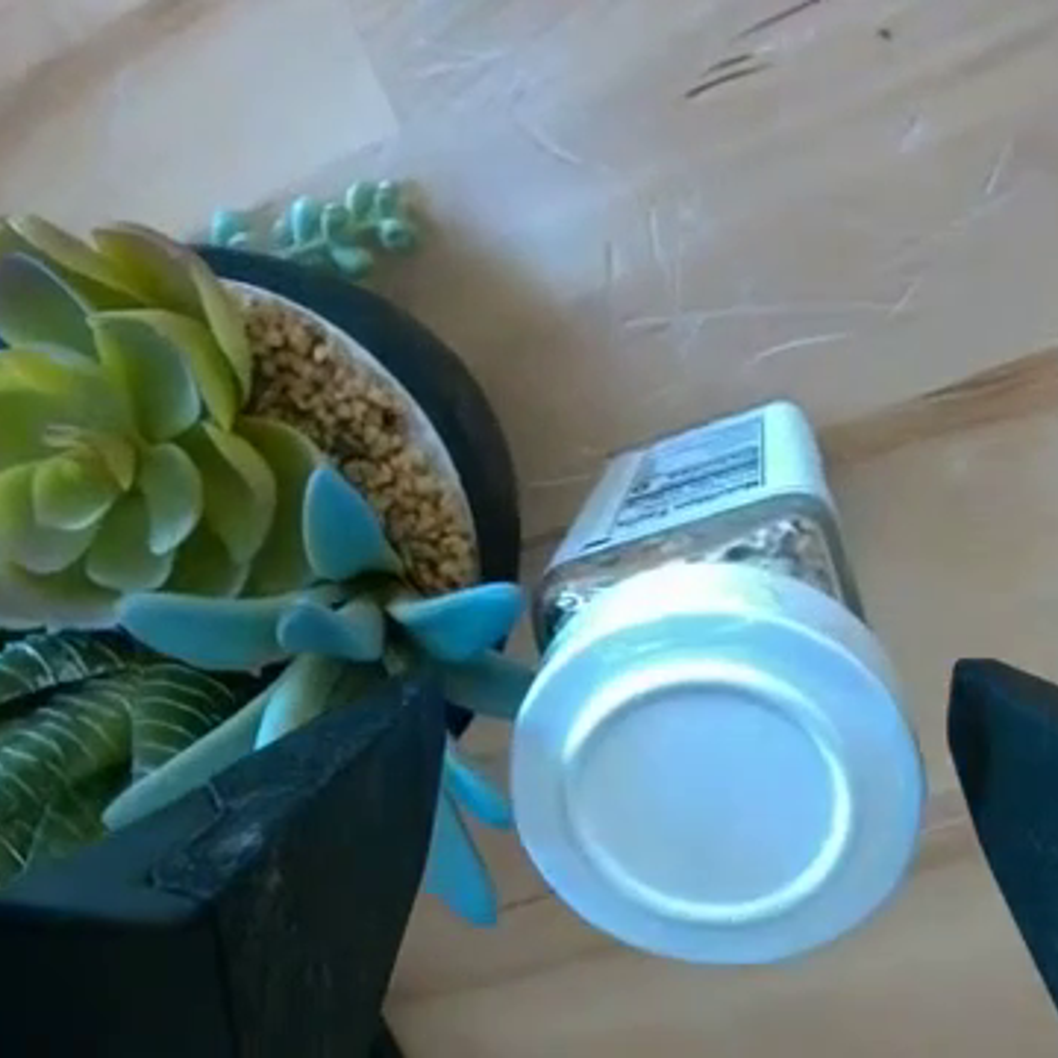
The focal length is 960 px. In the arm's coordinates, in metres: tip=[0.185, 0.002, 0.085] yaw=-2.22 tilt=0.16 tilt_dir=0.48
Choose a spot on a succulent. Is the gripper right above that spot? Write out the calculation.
Succulent: at (133, 398)
Going straight down, the gripper lands at: (685, 703)
Offset right in the picture ≈ -0.077 m
Offset up in the picture ≈ 0.032 m
Picture right, in the arm's axes = (cos(yaw), sin(yaw)) = (cos(-2.22), sin(-2.22)) = (-0.605, -0.797)
Picture up, in the arm's axes = (-sin(yaw), cos(yaw)) = (0.797, -0.605)
Move = offset right * picture right + offset up * picture up = -0.077 * (-0.605, -0.797) + 0.032 * (0.797, -0.605) = (0.072, 0.042) m
Goal = tip + move = (0.185, 0.002) + (0.072, 0.042) = (0.257, 0.044) m
Distance to move = sqrt(0.072^2 + 0.042^2) = 0.083 m
Lined up (within 0.02 m)? 0.083 >= 0.02, so no
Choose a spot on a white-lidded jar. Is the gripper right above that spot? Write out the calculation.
White-lidded jar: at (715, 747)
Going straight down, the gripper lands at: (685, 703)
Offset right in the picture ≈ 0.004 m
Offset up in the picture ≈ 0.000 m
Picture right, in the arm's axes = (cos(yaw), sin(yaw)) = (cos(-2.22), sin(-2.22)) = (-0.605, -0.797)
Picture up, in the arm's axes = (-sin(yaw), cos(yaw)) = (0.797, -0.605)
Move = offset right * picture right + offset up * picture up = 0.004 * (-0.605, -0.797) + 0.000 * (0.797, -0.605) = (-0.002, -0.003) m
Goal = tip + move = (0.185, 0.002) + (-0.002, -0.003) = (0.183, -0.001) m
Distance to move = sqrt((-0.002)^2 + (-0.003)^2) = 0.004 m
Lined up (within 0.02 m)? 0.004 < 0.02, so yes
